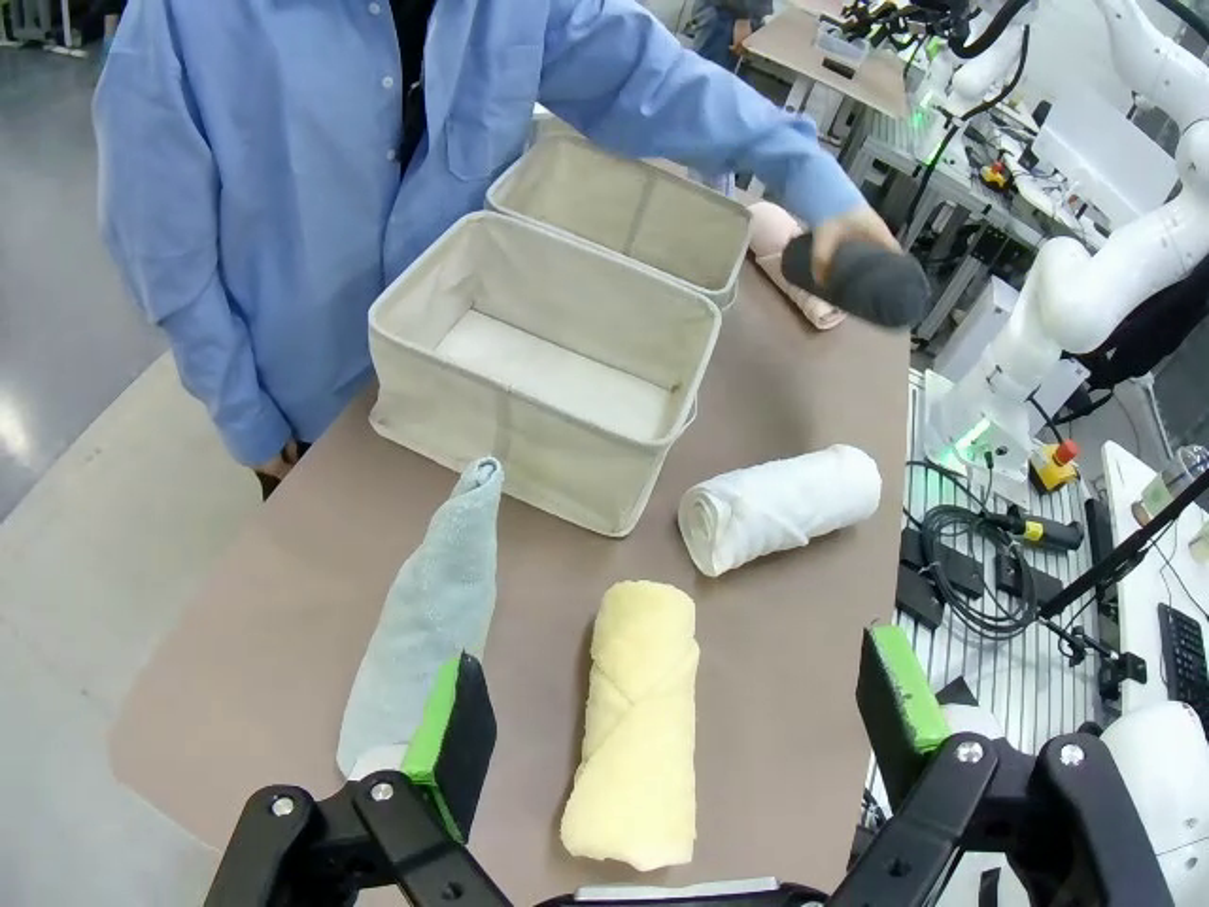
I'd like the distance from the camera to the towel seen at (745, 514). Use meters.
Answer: About 0.597 meters.
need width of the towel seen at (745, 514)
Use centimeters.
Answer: 8.4 centimeters, roughly.
